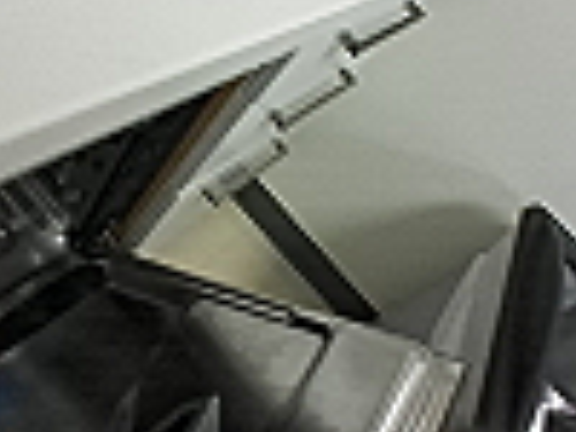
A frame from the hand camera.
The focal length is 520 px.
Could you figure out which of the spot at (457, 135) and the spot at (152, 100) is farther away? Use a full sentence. Between the spot at (457, 135) and the spot at (152, 100), the greater distance from the camera belongs to the spot at (457, 135).
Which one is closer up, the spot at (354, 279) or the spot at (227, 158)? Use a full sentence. In this photo, of the spot at (354, 279) and the spot at (227, 158), the one closer to the camera is the spot at (227, 158).
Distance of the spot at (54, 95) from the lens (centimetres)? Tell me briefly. From the lens, the spot at (54, 95) is about 23.3cm away.
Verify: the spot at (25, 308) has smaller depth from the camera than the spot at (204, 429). no
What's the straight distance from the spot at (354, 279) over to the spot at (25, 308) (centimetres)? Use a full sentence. Measured in 3D, the distance from the spot at (354, 279) to the spot at (25, 308) is 74.0cm.
